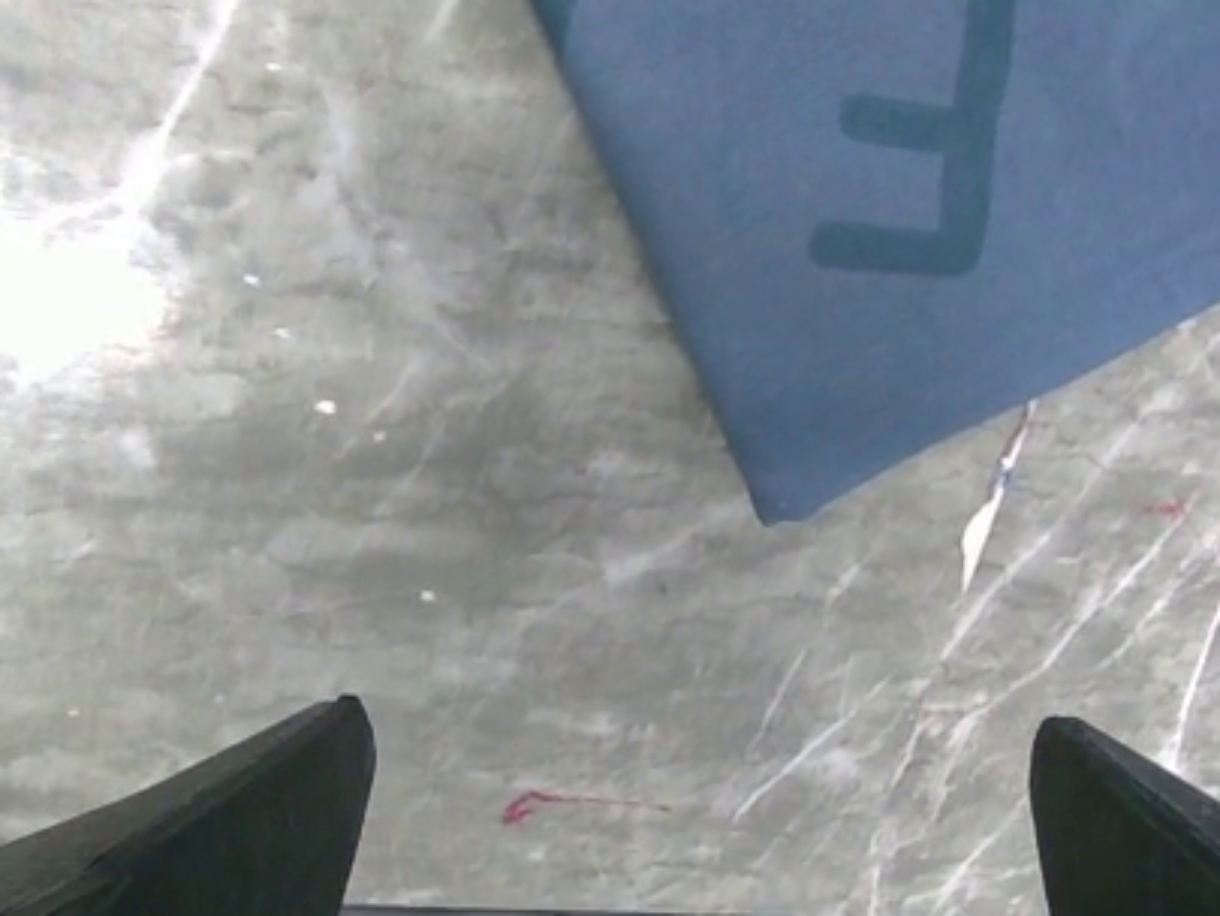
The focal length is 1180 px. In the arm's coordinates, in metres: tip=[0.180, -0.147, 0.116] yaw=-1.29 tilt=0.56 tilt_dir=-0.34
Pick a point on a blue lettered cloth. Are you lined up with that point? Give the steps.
Blue lettered cloth: pixel (944, 128)
Where the gripper would land: (538, 469)
Offset right in the image: about 0.081 m
Offset up in the image: about 0.065 m
Image right, in the arm's axes = (cos(yaw), sin(yaw)) = (cos(-1.29), sin(-1.29)) = (0.277, -0.961)
Image up, in the arm's axes = (-sin(yaw), cos(yaw)) = (0.961, 0.277)
Move = offset right * image right + offset up * image up = 0.081 * (0.277, -0.961) + 0.065 * (0.961, 0.277) = (0.085, -0.060) m
Target = tip + move = (0.180, -0.147) + (0.085, -0.060) = (0.265, -0.207) m
Distance to move = sqrt(0.085^2 + (-0.060)^2) = 0.104 m
Lined up (within 0.02 m)? 0.104 >= 0.02, so no
